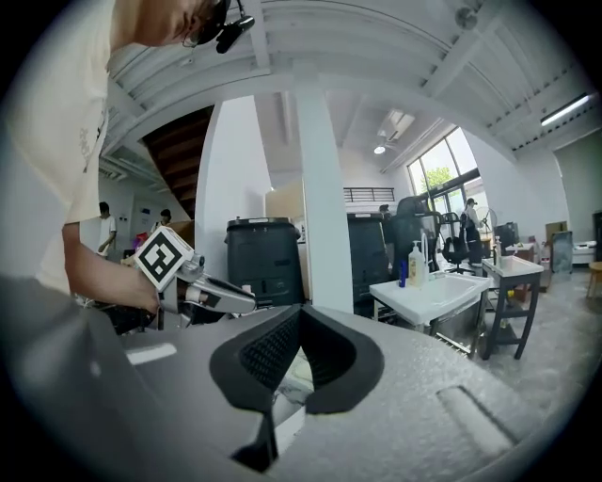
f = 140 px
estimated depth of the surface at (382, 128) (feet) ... 14.1
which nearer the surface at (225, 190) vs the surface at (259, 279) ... surface at (259, 279)
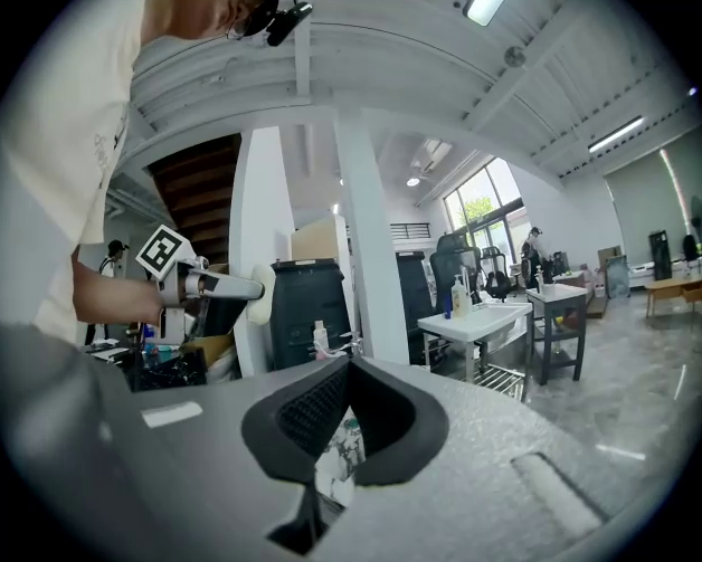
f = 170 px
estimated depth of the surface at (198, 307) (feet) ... 0.6
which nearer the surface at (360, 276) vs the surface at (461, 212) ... surface at (360, 276)
